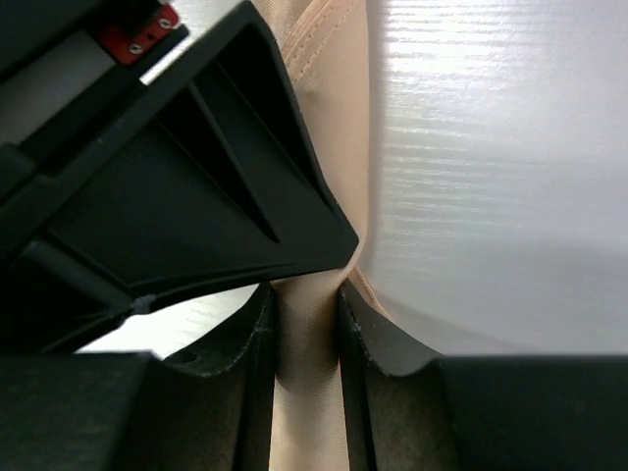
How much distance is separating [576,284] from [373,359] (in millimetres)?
85

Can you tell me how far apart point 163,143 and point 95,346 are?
0.617 ft

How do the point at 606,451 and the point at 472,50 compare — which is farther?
the point at 472,50

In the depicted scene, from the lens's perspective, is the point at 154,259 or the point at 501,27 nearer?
the point at 154,259

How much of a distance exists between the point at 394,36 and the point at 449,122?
3.5 centimetres

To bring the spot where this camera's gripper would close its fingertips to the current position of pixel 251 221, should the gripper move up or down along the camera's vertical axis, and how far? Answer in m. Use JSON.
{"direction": "up", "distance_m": 0.025}

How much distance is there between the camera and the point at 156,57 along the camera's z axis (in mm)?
83

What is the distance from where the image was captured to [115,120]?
61 mm

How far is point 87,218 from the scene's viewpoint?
6.8 cm

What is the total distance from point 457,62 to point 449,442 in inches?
4.74

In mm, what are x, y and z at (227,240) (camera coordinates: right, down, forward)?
(-20, 1, 92)

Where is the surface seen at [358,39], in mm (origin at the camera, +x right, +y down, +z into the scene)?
(15, -64, 125)

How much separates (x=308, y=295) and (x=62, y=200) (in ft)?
0.287

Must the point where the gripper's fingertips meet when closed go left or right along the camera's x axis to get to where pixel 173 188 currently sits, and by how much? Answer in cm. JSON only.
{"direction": "left", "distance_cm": 2.8}

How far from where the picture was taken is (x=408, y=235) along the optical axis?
0.457 feet

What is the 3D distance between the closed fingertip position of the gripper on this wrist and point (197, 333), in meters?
0.072

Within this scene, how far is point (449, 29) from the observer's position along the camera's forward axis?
0.403 ft

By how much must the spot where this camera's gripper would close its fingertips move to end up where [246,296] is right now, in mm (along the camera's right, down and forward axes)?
(-28, 6, 24)

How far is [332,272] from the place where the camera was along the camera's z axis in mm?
133

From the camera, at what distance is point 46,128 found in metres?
0.068

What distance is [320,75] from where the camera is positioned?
12.3cm

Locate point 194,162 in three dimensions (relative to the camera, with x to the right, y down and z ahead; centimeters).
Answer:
(-2.6, -1.7, 8.6)

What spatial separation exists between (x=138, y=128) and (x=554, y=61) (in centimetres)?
11.8

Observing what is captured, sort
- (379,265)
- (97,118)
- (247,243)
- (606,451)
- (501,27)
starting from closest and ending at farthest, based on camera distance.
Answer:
1. (606,451)
2. (97,118)
3. (247,243)
4. (501,27)
5. (379,265)

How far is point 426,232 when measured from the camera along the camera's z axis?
0.448ft

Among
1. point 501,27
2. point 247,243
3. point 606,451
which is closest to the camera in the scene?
point 606,451

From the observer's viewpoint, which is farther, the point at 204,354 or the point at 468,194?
the point at 468,194
